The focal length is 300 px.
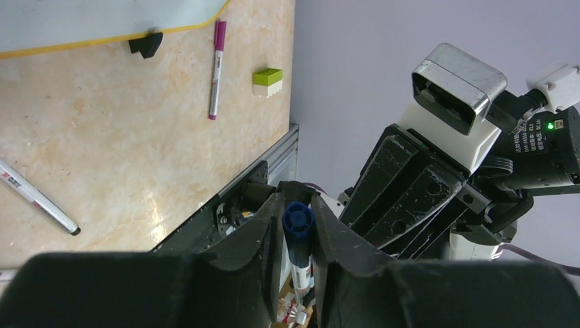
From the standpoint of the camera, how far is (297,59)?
77.1cm

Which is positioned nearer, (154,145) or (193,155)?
(154,145)

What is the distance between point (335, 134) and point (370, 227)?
25.28 inches

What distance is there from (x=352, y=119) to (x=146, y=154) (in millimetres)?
558

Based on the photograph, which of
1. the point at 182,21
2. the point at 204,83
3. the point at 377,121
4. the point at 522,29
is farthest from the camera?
the point at 377,121

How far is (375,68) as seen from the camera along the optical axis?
2.328ft

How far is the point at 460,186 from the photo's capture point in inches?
6.86

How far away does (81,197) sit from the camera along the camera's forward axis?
0.935 ft

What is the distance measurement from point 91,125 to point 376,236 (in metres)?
0.274

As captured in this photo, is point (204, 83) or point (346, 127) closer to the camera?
point (204, 83)

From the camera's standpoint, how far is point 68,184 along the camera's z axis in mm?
270

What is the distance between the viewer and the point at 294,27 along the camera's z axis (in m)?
0.737

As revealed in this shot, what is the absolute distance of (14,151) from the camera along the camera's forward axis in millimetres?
226

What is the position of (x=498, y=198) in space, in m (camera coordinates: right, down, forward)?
(0.181, 0.031, 0.260)

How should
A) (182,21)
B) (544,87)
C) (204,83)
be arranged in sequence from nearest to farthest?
(544,87) → (182,21) → (204,83)

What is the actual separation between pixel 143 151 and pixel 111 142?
0.046 m

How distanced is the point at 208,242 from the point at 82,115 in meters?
0.309

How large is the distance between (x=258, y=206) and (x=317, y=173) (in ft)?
1.198

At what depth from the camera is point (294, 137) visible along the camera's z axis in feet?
2.757

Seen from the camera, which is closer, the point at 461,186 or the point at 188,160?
the point at 461,186

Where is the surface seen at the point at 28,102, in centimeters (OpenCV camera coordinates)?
(-20.7, -4.8, 22.7)

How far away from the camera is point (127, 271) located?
0.036m

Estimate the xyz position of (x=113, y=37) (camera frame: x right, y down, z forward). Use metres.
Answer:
(-0.155, -0.108, 0.251)
